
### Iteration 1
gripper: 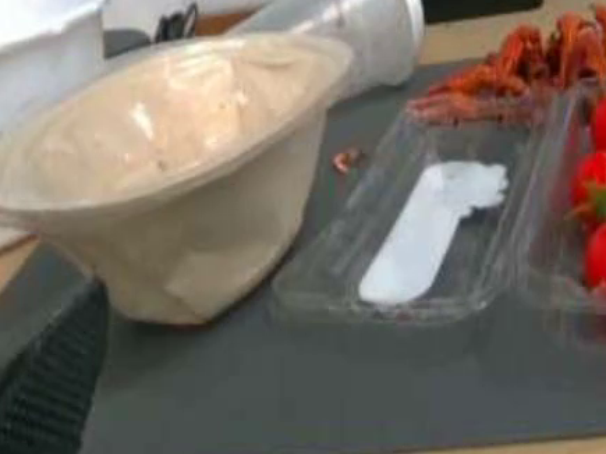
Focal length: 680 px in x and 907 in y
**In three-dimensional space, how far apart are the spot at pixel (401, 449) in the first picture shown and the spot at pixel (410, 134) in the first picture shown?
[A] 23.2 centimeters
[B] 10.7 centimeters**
A


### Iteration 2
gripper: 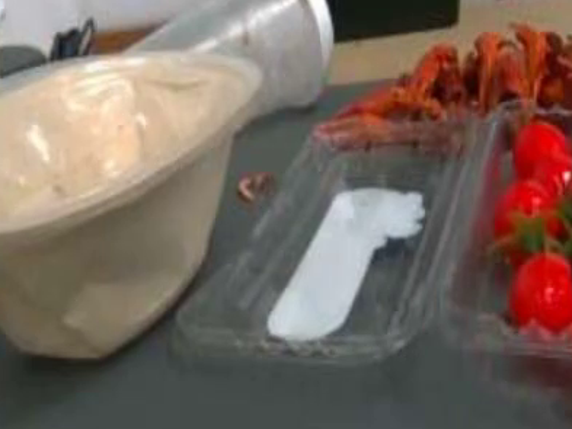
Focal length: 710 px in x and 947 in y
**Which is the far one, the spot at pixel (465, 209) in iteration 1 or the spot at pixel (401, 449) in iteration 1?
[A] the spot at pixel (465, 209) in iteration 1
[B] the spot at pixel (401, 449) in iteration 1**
A


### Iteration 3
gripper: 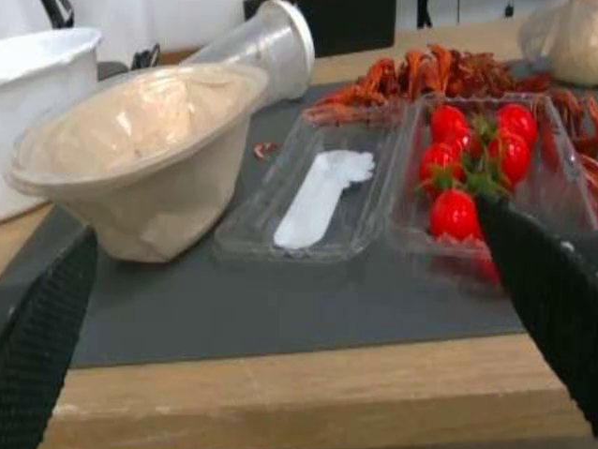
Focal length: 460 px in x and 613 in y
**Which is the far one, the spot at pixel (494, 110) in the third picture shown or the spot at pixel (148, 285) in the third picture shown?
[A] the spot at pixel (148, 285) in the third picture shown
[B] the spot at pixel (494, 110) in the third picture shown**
B

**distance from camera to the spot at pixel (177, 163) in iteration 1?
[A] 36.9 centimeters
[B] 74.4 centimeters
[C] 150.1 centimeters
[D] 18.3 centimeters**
A

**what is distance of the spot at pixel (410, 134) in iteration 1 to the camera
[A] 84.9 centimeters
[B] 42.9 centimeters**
B

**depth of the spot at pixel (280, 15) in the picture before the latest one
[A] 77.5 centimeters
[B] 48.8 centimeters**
B

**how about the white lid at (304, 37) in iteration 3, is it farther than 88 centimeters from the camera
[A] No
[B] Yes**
A

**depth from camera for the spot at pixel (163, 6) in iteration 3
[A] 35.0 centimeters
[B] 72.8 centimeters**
B

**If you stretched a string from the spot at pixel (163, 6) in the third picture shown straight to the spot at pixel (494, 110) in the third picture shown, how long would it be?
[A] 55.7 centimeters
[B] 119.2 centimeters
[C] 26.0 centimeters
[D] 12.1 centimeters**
A

